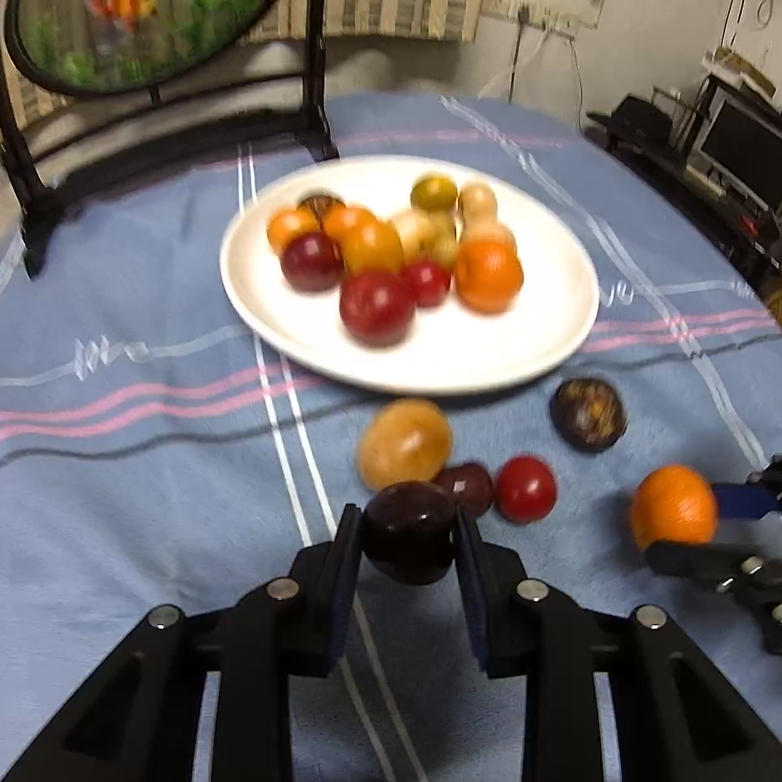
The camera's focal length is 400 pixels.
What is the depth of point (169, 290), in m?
0.241
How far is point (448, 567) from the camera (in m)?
0.115
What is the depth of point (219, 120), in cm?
30.5
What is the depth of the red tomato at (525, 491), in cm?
18.6
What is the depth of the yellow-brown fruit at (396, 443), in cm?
17.3
